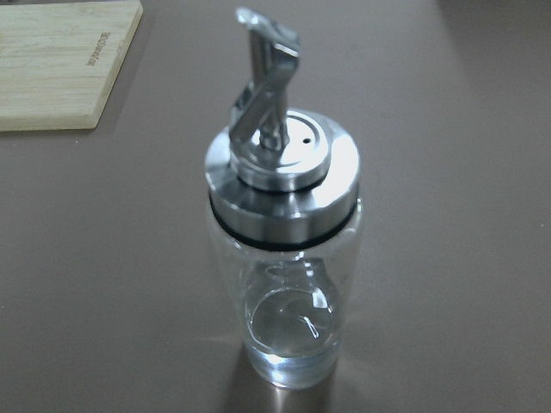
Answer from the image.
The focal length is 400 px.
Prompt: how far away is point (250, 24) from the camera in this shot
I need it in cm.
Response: I'd estimate 9.4 centimeters.

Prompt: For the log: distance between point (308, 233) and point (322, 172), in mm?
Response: Close to 19 millimeters.

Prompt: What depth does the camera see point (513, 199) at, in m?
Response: Approximately 0.325 meters.

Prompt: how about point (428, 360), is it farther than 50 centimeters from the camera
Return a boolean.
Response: False

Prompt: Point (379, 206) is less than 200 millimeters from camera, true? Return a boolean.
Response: False

